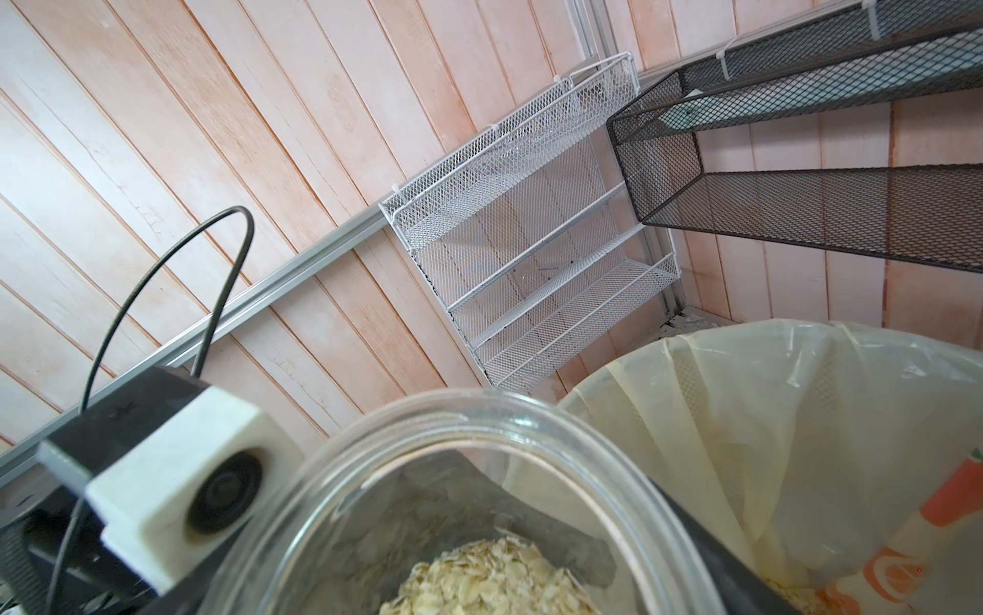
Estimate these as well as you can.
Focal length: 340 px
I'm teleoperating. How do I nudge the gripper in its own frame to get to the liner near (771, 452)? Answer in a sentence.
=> Measured from the fingertips in gripper coordinates, the liner near (771, 452) lies 8.2 in to the right, 4.2 in down and 4.3 in forward.
